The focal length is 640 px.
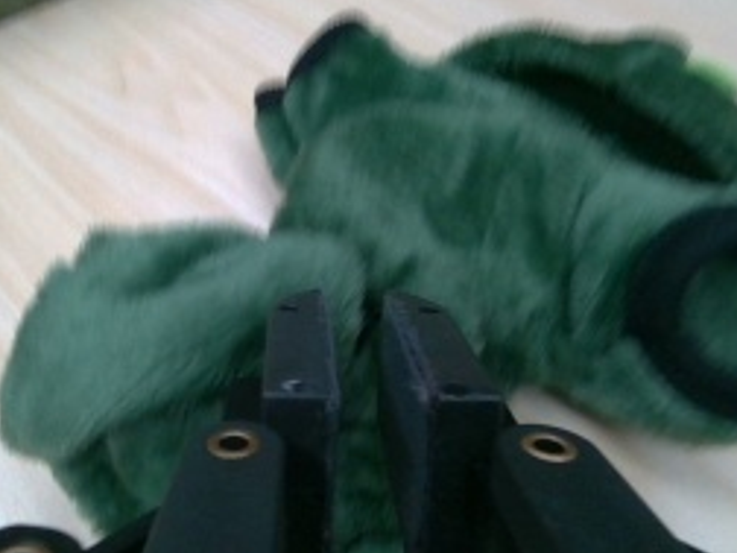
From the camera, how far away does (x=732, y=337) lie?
148mm

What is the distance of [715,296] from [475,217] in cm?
5.7

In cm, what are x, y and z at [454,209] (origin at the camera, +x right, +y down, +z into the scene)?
(2.2, -1.8, 17.4)

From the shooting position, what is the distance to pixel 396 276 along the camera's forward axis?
0.158 meters

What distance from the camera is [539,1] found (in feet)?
1.044

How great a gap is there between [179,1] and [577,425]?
0.266 m

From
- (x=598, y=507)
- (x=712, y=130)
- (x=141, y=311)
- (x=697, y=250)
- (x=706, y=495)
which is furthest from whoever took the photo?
(x=712, y=130)

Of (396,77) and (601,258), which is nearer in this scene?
(601,258)

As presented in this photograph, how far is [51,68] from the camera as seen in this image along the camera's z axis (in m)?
0.274

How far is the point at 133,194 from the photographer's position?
228 millimetres

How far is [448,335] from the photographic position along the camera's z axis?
0.091 metres

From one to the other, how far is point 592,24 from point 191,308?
0.872ft

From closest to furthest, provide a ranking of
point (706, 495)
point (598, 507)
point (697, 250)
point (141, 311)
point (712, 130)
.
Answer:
point (598, 507)
point (141, 311)
point (697, 250)
point (706, 495)
point (712, 130)

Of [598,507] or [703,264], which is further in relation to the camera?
[703,264]

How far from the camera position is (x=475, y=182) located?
0.579ft

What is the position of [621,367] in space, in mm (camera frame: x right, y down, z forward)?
(56, 20, 149)

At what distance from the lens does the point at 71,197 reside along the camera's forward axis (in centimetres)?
22.6

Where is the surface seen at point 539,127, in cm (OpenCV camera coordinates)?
(4.6, -4.0, 18.1)

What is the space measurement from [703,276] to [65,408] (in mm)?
138

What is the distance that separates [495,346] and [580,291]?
0.025 m

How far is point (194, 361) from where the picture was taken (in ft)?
0.355

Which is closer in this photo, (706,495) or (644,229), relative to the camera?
(644,229)

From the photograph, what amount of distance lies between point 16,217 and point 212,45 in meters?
0.123
